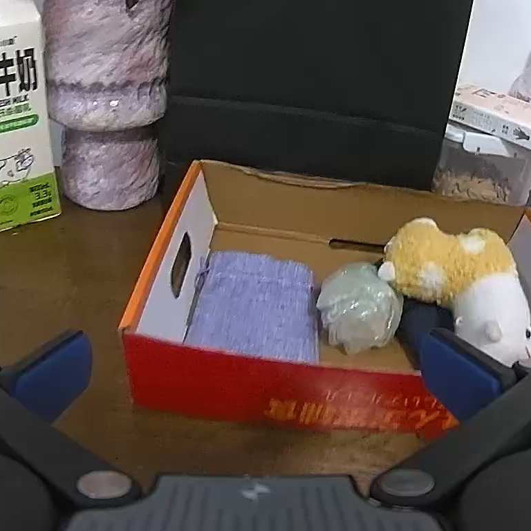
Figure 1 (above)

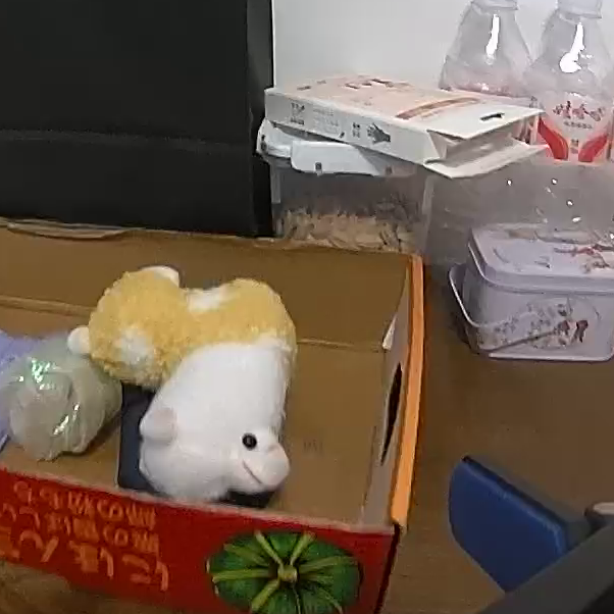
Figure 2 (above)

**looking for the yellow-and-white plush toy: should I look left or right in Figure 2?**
Left.

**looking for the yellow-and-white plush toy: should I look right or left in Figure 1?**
Right.

